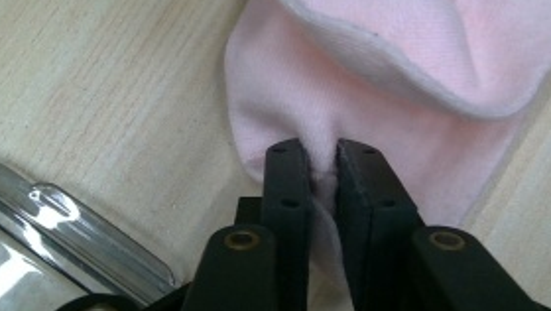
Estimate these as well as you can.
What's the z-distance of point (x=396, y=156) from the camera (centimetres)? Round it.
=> The camera is 10 cm from point (x=396, y=156).
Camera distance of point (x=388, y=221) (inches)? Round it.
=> Approximately 3 in.
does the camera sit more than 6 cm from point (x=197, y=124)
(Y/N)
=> Y
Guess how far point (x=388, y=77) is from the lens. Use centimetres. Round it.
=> 10 cm from the camera.
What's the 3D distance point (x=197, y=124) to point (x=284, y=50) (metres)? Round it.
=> roughly 0.03 m
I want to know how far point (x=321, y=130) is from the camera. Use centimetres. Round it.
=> 10 cm, roughly.
